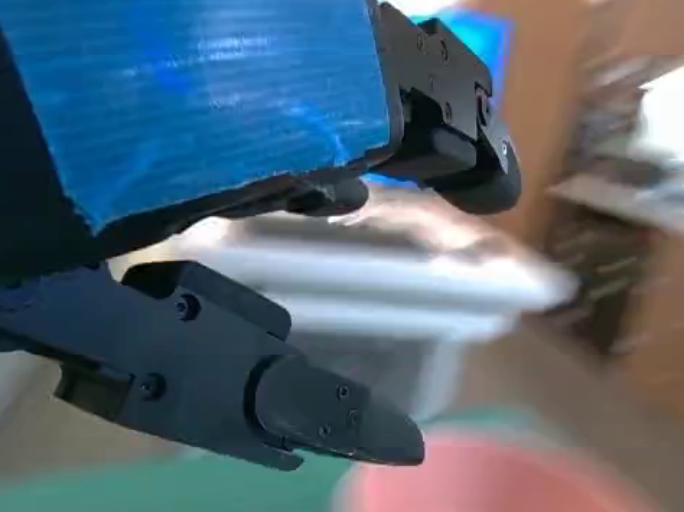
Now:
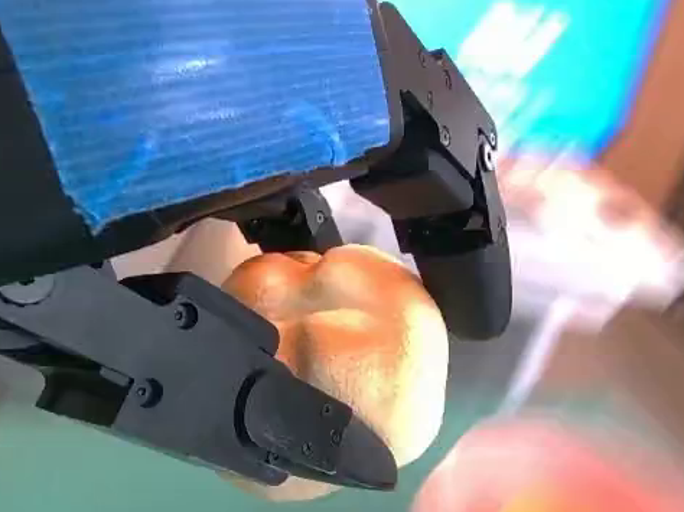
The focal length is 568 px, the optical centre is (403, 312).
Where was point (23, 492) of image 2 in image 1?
out of view
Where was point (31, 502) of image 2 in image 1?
out of view
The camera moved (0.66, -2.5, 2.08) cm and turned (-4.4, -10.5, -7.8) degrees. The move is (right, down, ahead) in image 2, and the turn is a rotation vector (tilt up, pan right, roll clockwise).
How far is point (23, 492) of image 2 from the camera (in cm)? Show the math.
Match in image 1: out of view, so can't triangulate
Depth by eye: about 34.1 cm
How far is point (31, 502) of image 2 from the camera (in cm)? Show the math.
Match in image 1: out of view, so can't triangulate
Depth by eye: about 33.7 cm
